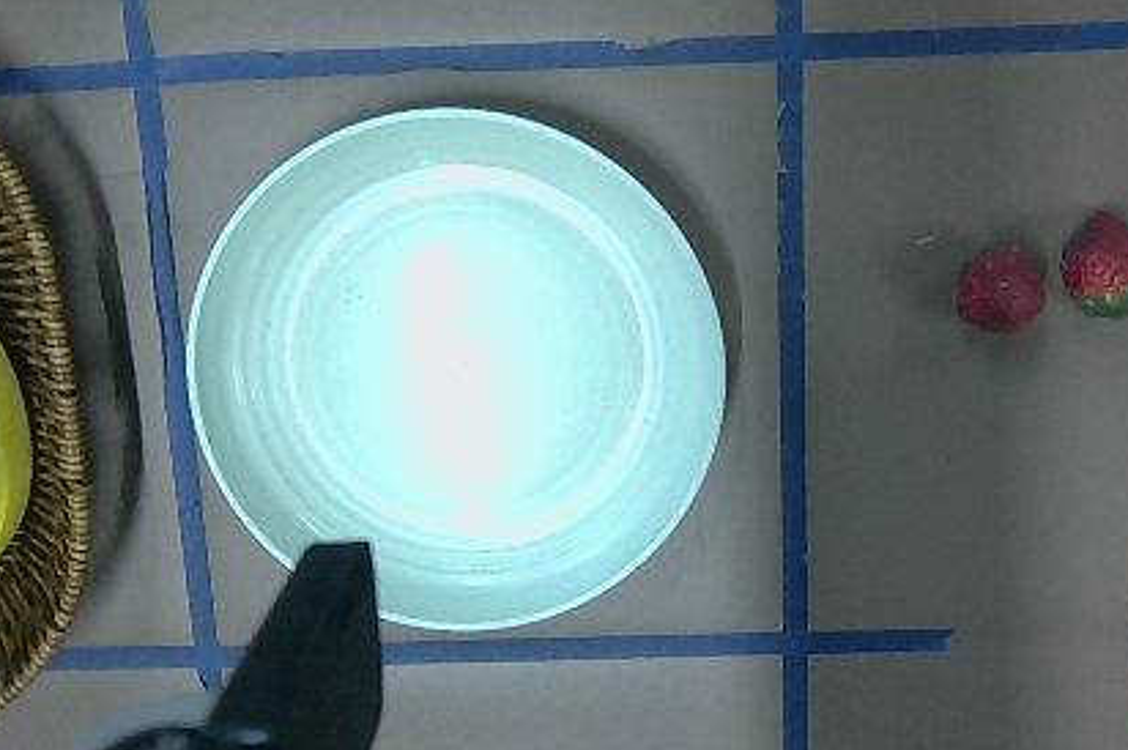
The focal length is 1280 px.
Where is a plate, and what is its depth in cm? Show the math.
Position in the image: (458, 368)
Endpoints: (217, 239), (697, 491)
Apparent size = sqrt((697 - 217)^2 + (491 - 239)^2) = 542 px
Real size ≈ 19.7 cm
Distance = focal length * real size / apparent size = 1280 * 19.7 / 542 = 46.5 cm
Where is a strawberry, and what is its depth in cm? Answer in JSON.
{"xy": [1110, 272], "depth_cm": 45.3}
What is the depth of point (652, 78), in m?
0.47
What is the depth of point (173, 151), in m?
0.48
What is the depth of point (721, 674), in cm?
51.8
